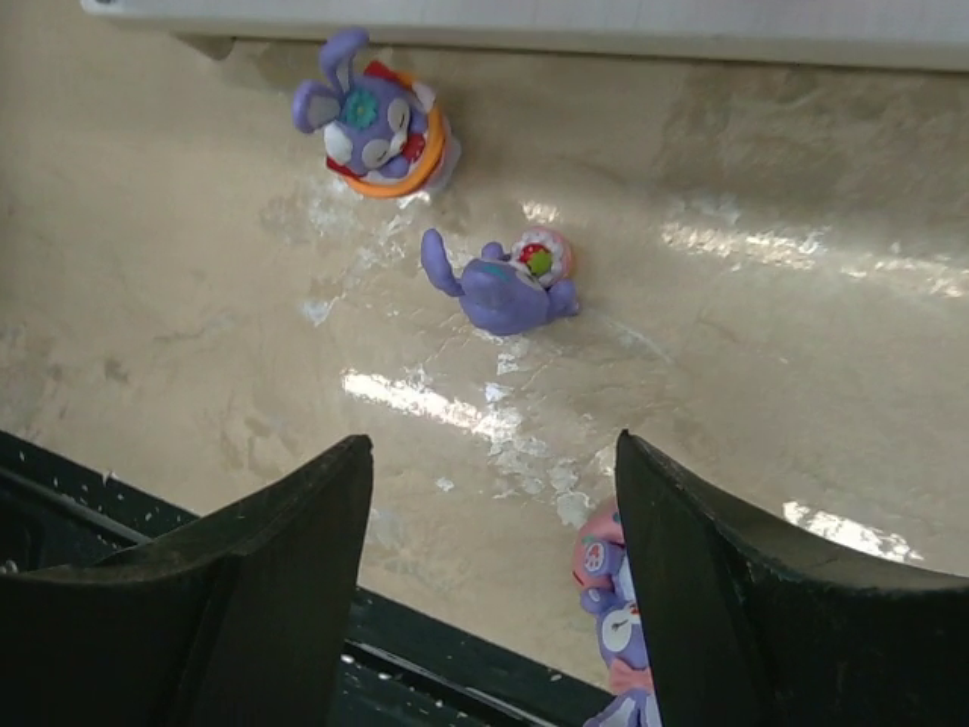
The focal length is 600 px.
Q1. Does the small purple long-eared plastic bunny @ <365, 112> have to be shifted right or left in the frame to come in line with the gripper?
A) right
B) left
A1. A

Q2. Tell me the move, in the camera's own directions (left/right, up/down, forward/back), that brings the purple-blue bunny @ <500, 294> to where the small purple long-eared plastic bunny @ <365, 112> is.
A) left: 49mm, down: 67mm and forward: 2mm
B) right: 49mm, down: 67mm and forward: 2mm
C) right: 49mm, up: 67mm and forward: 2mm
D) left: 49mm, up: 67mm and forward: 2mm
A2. D

